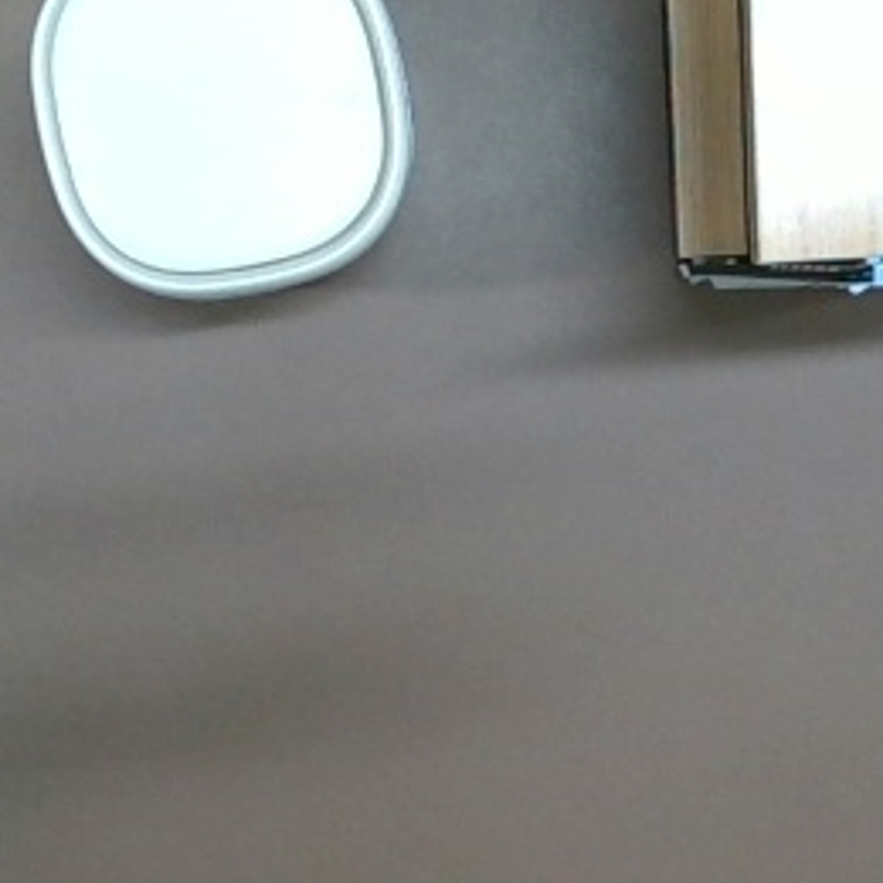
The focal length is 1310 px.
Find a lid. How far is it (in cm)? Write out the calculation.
Pixel: (215, 66)
Opposite edges: (41, 138), (403, 77)
Span in the image = √((403 - 41)² + (138 - 77)²) = 367 px
Physical span ≈ 13.1 cm
Distance = focal length × physical span / span in the image = 1310 × 13.1 / 367 = 46.8 cm
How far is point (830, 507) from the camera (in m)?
0.643
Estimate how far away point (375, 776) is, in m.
0.653
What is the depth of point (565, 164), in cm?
60.9
